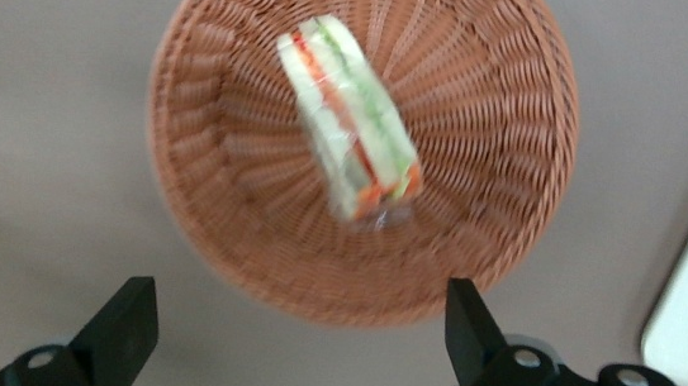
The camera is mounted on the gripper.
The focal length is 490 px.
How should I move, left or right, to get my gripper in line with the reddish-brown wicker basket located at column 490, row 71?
Right

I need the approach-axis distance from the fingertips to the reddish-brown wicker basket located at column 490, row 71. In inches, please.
8.3 in

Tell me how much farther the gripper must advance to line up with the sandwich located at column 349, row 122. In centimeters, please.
12.6 cm

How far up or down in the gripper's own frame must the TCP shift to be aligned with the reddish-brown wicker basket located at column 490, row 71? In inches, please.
2.4 in up

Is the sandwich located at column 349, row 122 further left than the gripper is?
No

